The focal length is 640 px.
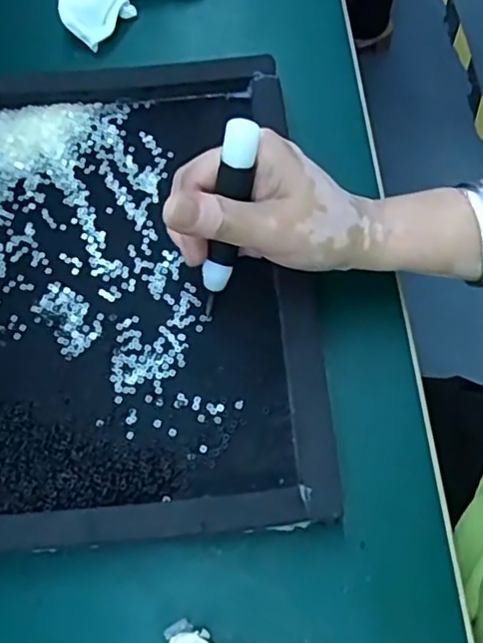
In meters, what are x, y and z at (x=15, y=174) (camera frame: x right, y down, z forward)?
(-0.147, -0.096, 0.419)

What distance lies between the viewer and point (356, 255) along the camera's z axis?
0.331 meters

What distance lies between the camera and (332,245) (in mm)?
319

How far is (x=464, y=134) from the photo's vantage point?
1.366 meters

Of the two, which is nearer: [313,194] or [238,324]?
[313,194]

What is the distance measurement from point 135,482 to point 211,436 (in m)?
0.044

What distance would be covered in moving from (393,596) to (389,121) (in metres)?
1.188

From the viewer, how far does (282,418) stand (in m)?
0.349

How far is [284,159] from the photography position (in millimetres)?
312

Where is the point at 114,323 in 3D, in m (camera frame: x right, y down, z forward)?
(-0.073, 0.001, 0.373)

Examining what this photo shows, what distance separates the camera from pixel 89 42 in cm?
46.8

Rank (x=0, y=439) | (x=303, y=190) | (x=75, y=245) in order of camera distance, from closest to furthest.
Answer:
1. (x=303, y=190)
2. (x=0, y=439)
3. (x=75, y=245)

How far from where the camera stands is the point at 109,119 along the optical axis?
436 millimetres

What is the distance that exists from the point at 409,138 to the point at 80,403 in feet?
3.823

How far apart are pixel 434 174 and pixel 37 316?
3.581 feet

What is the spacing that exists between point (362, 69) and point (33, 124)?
3.876 ft

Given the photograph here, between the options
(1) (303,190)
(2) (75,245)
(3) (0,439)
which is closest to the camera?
(1) (303,190)

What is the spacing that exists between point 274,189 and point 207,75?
15.8cm

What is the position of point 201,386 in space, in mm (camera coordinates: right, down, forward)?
(-22, 35, 357)

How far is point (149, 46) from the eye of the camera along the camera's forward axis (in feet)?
1.631

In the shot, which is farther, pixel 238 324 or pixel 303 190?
pixel 238 324

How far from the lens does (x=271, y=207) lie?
30.9 centimetres

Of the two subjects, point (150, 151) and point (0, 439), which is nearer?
point (0, 439)
